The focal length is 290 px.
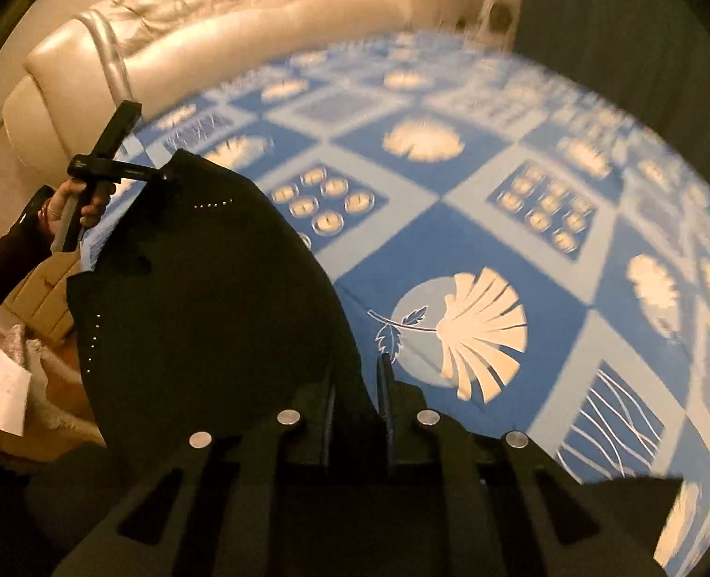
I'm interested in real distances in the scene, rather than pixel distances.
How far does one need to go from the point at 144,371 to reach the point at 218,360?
3.61 inches

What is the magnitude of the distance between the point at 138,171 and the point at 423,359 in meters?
0.370

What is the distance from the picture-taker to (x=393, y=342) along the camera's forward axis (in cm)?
24.3

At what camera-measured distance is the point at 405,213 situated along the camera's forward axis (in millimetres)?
323

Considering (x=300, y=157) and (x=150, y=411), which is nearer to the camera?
(x=150, y=411)

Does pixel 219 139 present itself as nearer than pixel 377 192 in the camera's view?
No

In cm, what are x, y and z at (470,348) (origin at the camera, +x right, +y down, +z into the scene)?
(10.0, 5.3, 23.4)

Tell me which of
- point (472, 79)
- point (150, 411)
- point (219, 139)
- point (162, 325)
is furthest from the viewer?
point (472, 79)

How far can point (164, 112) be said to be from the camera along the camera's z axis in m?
0.637

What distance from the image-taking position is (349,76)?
61.1cm

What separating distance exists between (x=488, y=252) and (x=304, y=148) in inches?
12.60

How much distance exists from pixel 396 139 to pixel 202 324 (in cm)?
38.4

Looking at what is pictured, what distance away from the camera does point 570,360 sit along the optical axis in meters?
0.214

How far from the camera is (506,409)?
0.663 feet

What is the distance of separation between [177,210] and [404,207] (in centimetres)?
26.9

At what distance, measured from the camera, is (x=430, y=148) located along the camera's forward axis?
39.4cm

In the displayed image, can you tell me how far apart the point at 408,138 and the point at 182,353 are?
1.405ft

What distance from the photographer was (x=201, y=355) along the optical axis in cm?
21.3

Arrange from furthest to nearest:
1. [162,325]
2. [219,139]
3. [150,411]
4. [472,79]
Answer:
[472,79], [219,139], [162,325], [150,411]

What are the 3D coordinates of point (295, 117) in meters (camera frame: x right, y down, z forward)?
(-0.118, -0.335, 0.489)

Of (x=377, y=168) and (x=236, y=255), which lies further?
(x=377, y=168)

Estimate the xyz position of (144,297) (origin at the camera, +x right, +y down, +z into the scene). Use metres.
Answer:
(-0.223, 0.009, 0.246)

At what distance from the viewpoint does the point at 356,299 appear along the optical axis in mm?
268
